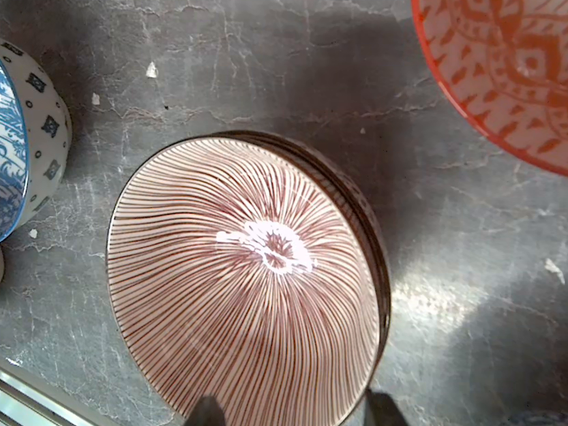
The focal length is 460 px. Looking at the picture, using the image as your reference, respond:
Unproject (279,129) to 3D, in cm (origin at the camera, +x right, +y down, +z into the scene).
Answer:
(-0.2, -4.1, 23.0)

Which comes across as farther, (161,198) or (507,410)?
(507,410)

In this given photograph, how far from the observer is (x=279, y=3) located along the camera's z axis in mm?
214

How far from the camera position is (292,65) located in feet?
0.718

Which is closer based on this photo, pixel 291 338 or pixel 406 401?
pixel 291 338

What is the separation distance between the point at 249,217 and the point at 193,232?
1.03 inches

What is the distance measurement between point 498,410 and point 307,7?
0.195 metres

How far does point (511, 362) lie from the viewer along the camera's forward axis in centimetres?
21.1

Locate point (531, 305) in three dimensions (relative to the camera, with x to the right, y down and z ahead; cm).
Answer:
(10.6, 3.6, 20.1)

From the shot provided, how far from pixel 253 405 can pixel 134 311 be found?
6.1cm

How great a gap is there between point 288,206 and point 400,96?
69mm

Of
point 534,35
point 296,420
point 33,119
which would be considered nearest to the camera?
point 534,35

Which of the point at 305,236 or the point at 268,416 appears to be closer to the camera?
the point at 268,416

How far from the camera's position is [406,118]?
0.202 m

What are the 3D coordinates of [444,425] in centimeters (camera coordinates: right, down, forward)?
(7.8, 9.4, 23.3)

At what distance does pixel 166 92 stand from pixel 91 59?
60 mm

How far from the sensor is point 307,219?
215 mm

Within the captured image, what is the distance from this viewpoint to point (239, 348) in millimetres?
214

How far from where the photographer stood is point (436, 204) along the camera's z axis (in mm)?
206

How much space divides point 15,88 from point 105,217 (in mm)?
97

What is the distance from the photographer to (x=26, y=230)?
337 mm

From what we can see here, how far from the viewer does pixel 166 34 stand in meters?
0.245

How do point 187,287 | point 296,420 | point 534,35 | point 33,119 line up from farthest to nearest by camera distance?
point 33,119 > point 187,287 > point 296,420 > point 534,35
